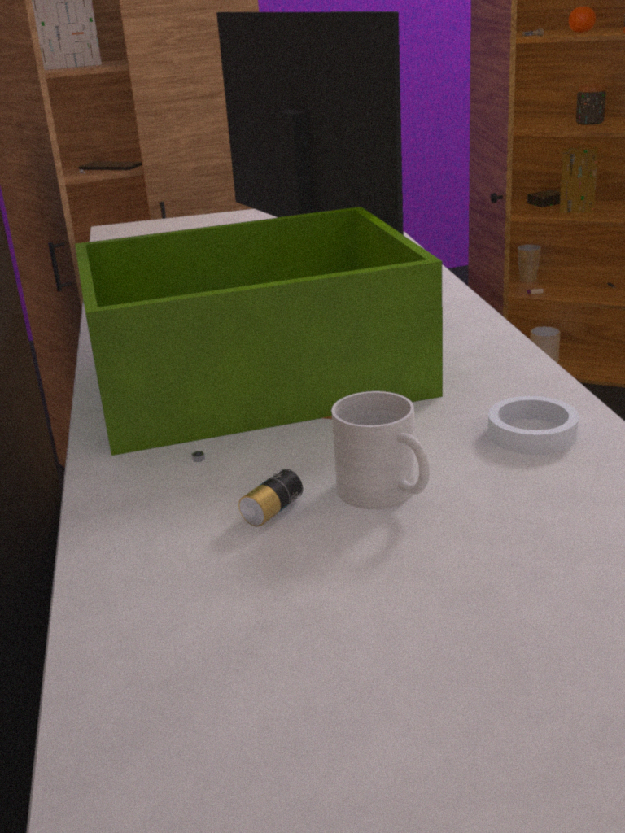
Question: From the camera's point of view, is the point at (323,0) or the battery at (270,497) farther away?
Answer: the point at (323,0)

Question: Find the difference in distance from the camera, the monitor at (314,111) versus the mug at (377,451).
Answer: 53.5 centimetres

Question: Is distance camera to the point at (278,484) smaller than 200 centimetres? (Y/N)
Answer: Y

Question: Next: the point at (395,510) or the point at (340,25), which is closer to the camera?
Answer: the point at (395,510)

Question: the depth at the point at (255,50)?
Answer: 151.0 centimetres

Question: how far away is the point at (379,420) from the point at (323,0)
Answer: 280.0 centimetres

